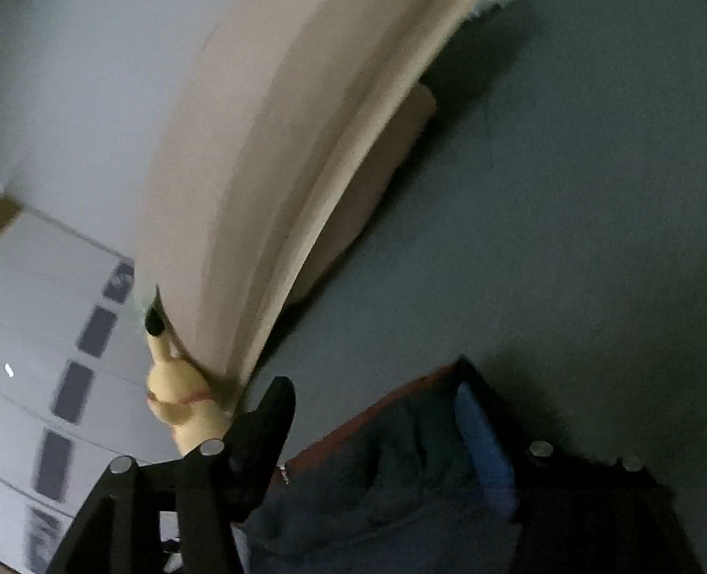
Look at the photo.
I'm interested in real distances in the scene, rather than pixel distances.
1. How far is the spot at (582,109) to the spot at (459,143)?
190 mm
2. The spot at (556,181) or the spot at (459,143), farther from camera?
the spot at (459,143)
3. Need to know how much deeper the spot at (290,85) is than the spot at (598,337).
190 mm
